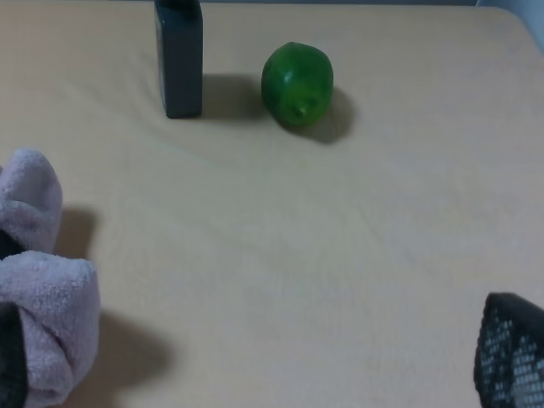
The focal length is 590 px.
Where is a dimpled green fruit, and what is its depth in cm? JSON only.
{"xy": [297, 73], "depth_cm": 49.1}
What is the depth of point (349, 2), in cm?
69.2
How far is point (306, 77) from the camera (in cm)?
49.1
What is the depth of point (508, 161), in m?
0.516
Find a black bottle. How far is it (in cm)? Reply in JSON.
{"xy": [178, 12], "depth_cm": 46.4}
